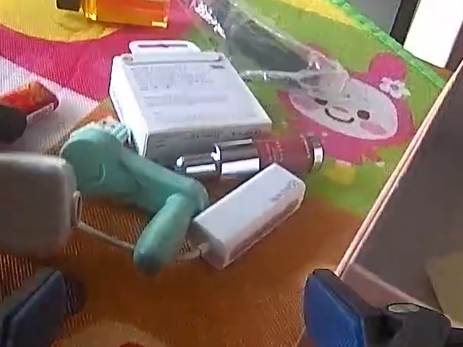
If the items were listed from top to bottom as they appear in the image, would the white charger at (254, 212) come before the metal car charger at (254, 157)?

No.

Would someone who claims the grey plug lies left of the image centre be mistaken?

No.

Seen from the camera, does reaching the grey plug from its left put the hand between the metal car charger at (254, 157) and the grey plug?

No.

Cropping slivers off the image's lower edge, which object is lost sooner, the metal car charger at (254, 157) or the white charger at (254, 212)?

The white charger.

